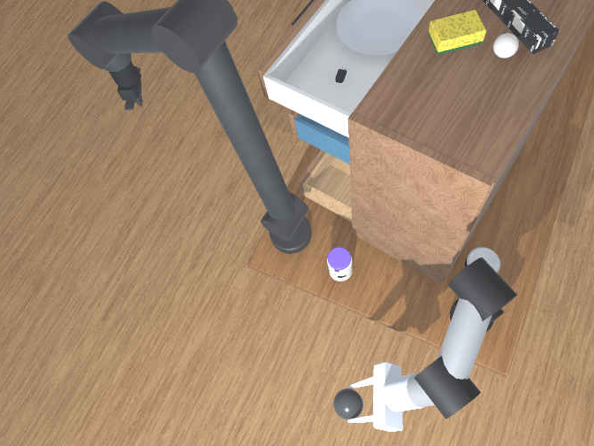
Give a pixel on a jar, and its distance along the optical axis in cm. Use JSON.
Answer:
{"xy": [339, 264], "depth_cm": 126.0}

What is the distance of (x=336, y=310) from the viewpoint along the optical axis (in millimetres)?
2174

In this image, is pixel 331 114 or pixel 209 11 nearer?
pixel 209 11

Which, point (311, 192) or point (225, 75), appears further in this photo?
point (311, 192)

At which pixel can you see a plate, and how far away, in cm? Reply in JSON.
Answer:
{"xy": [376, 25], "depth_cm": 111.9}

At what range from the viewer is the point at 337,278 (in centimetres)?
132.5

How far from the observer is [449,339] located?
34.30 inches

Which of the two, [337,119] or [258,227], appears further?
[258,227]

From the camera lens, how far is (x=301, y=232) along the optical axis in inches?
54.60

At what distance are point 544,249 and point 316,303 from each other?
1089mm

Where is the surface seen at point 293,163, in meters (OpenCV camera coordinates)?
(-0.016, -0.306, 2.510)

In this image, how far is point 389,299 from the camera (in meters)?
1.315

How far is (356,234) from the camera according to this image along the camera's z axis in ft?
4.559

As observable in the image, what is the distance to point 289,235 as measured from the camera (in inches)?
50.15

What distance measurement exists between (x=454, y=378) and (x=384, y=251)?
1.808 feet

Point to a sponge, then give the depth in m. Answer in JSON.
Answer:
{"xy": [456, 32], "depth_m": 0.913}

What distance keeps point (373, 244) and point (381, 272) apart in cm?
8.1

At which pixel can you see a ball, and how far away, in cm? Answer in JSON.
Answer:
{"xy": [506, 45], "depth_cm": 88.3}

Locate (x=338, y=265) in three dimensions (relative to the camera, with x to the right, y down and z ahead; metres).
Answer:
(0.108, 0.108, 1.259)

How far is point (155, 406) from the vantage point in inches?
82.53

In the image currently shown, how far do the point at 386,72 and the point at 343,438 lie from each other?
5.051ft
